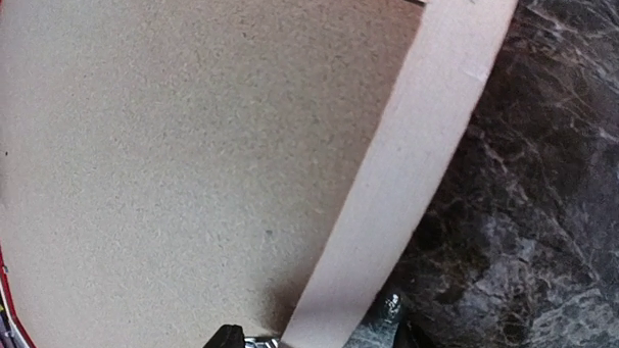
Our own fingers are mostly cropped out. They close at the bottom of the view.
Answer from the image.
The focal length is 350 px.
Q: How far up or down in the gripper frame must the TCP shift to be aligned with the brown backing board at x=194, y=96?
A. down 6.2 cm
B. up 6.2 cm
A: B
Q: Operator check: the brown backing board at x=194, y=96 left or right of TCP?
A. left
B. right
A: A
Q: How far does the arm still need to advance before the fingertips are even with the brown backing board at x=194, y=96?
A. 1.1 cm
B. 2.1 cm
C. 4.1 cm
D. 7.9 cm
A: C
